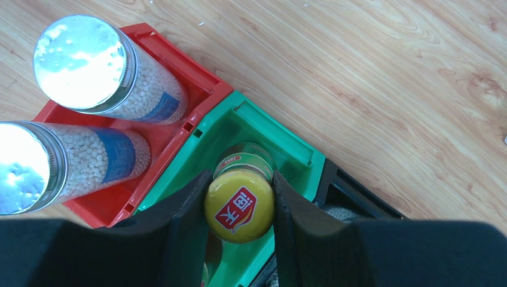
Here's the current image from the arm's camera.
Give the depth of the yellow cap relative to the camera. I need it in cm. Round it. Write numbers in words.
eleven centimetres
